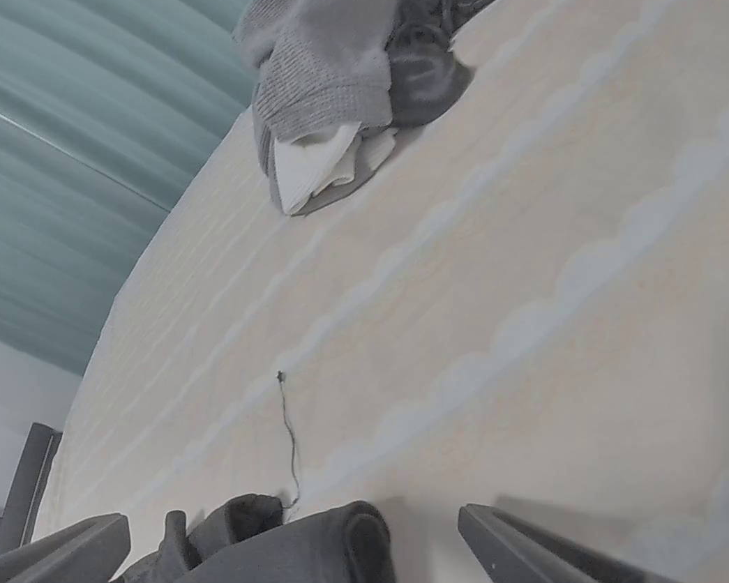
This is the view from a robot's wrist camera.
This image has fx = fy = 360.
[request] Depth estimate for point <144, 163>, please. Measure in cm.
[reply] 134.1 centimetres from the camera.
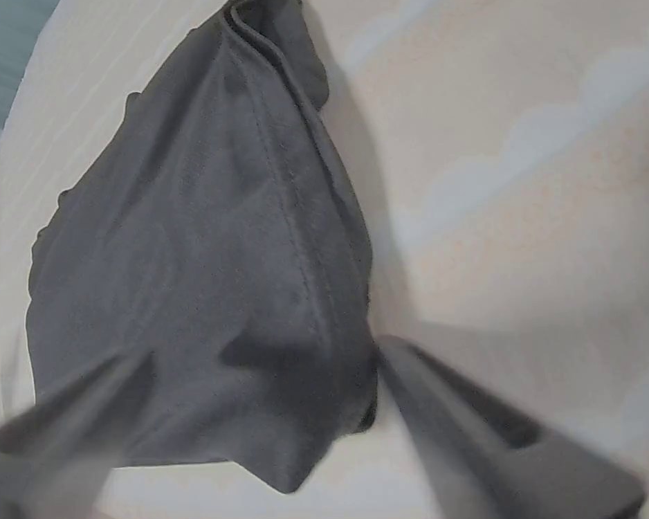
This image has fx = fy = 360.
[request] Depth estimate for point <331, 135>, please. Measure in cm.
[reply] 13.8 centimetres from the camera.
